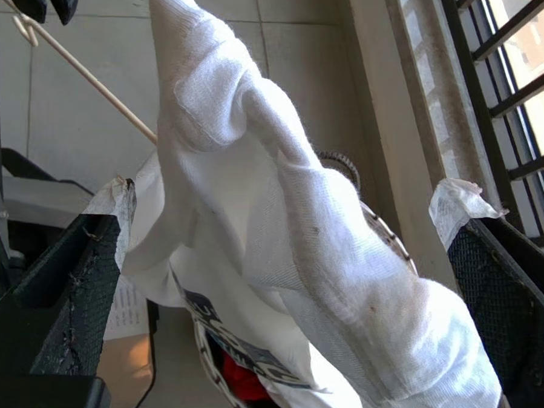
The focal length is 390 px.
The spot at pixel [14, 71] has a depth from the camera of 92.7 cm.
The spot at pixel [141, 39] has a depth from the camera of 103.3 cm.
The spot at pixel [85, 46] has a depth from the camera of 98.8 cm.
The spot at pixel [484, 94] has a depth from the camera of 79.0 cm.
